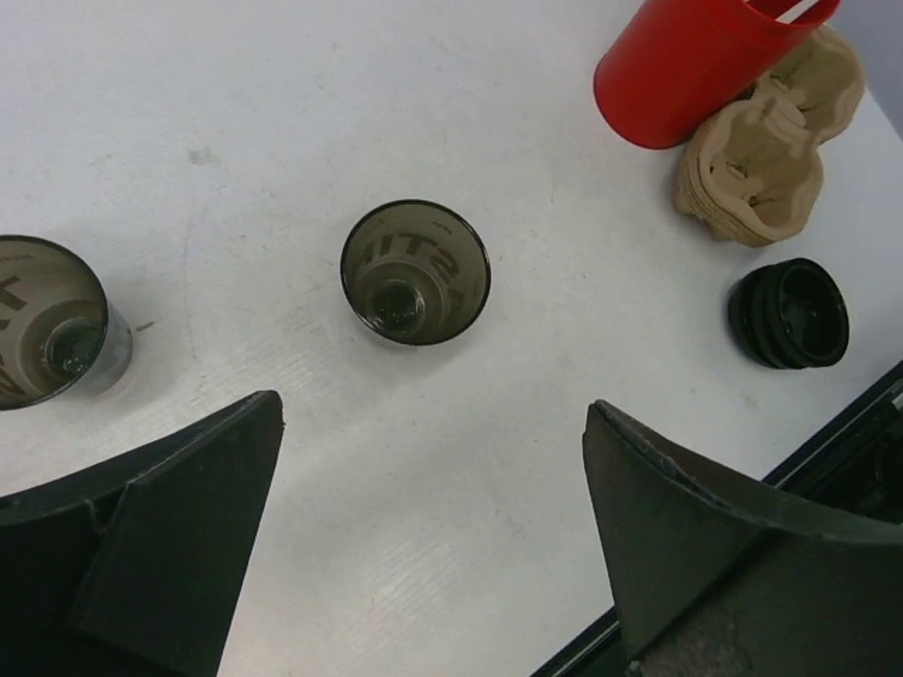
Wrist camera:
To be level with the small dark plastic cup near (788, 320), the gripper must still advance 8.9 inches.
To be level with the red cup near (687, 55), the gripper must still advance 12.9 inches.
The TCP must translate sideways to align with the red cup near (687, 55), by 6.7 inches right.
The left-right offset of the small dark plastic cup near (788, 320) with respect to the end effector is 11.1 inches right.
